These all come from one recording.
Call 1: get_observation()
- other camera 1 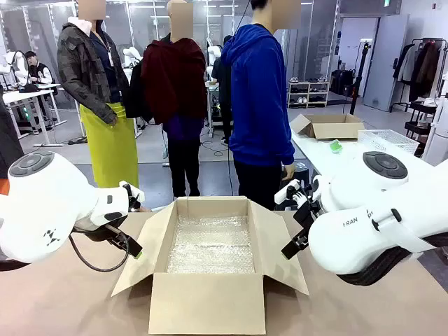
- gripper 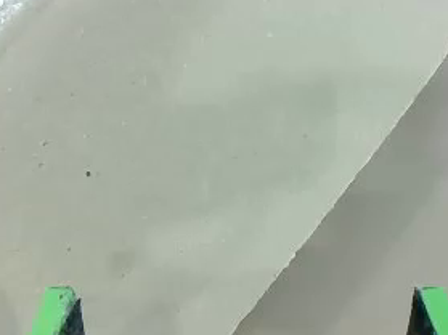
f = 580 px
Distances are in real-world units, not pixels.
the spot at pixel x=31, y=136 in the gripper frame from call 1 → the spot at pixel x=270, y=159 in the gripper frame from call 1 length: 8.1 cm.
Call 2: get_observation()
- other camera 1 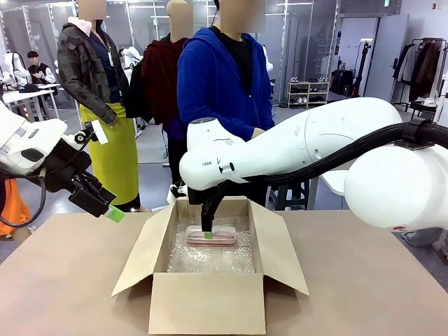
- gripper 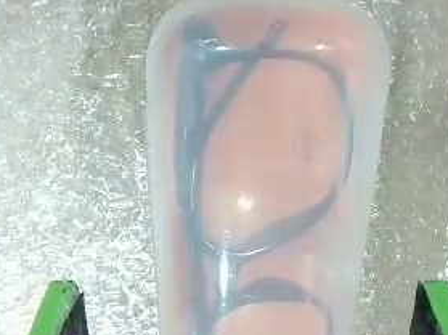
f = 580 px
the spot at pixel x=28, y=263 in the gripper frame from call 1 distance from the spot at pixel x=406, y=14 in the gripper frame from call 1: 16.0 cm.
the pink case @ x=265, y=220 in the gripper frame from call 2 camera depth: 16.3 cm.
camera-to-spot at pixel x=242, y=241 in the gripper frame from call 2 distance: 16.6 cm.
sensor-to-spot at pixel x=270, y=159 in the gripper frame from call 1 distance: 19.5 cm.
